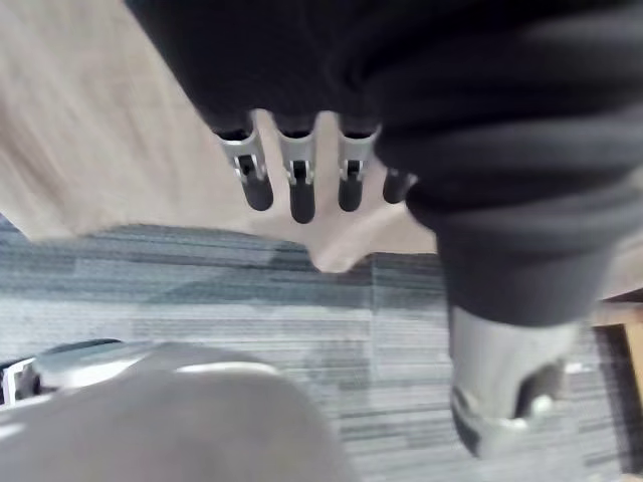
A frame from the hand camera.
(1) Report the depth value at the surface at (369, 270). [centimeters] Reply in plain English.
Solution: Measured from the camera, the surface at (369, 270) is 64.8 centimeters away.
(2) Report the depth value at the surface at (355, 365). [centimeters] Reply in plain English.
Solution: Measured from the camera, the surface at (355, 365) is 58.0 centimeters away.
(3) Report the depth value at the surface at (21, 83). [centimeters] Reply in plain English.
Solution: Measured from the camera, the surface at (21, 83) is 13.6 centimeters away.
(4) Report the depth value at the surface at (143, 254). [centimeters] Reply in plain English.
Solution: Measured from the camera, the surface at (143, 254) is 51.2 centimeters away.
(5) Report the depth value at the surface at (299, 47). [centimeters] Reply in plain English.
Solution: Measured from the camera, the surface at (299, 47) is 6.2 centimeters away.
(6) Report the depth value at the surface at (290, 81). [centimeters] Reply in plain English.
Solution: Measured from the camera, the surface at (290, 81) is 7.2 centimeters away.
